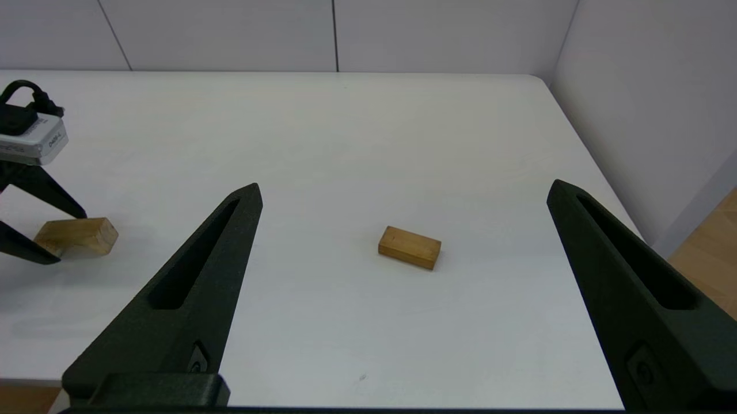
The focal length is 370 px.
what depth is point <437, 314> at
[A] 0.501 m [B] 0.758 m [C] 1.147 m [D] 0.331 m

[D] 0.331 m

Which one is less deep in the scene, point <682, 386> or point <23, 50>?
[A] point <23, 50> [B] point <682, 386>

[B] point <682, 386>

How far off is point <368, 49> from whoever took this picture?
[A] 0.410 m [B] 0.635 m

[B] 0.635 m

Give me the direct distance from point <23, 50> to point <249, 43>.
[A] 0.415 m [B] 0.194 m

[A] 0.415 m

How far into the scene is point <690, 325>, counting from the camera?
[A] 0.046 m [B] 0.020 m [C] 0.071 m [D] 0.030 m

[C] 0.071 m

